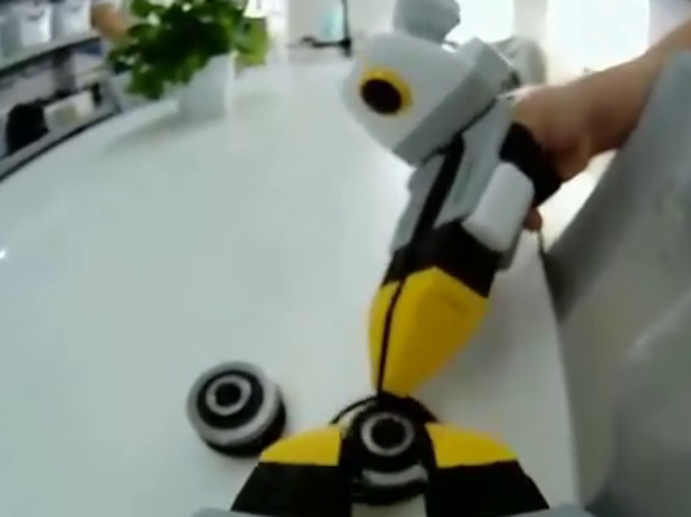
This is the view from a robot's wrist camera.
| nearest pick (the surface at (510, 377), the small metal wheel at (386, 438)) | the small metal wheel at (386, 438) |
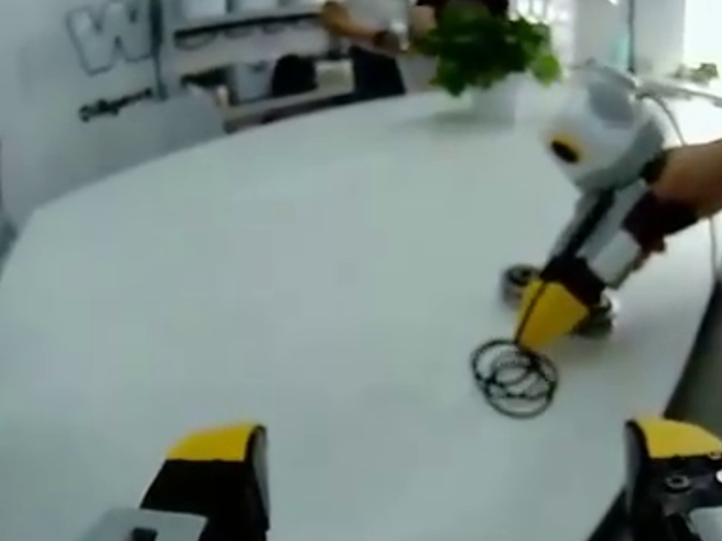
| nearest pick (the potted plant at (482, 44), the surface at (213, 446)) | the surface at (213, 446) |
